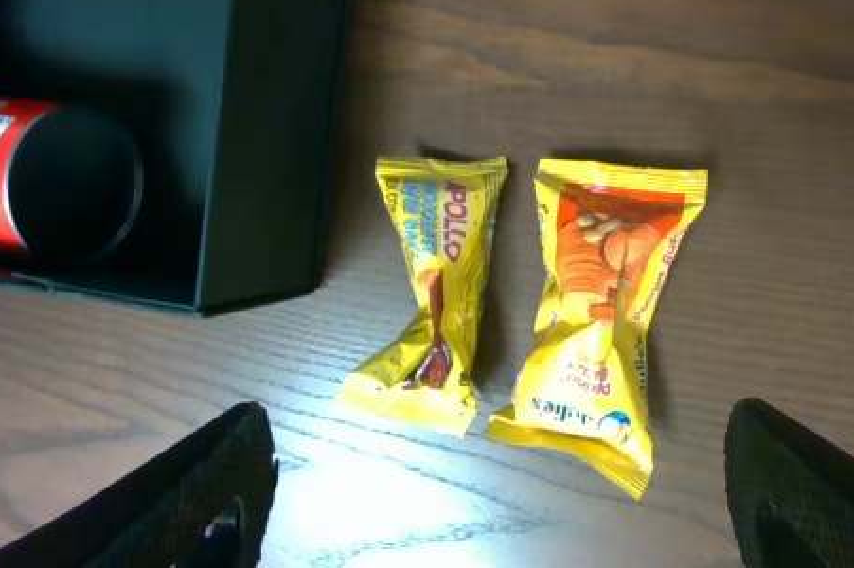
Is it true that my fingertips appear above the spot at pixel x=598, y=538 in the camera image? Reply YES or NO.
YES
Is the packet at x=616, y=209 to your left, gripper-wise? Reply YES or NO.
NO
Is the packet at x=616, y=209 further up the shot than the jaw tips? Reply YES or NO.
YES
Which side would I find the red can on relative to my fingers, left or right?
left
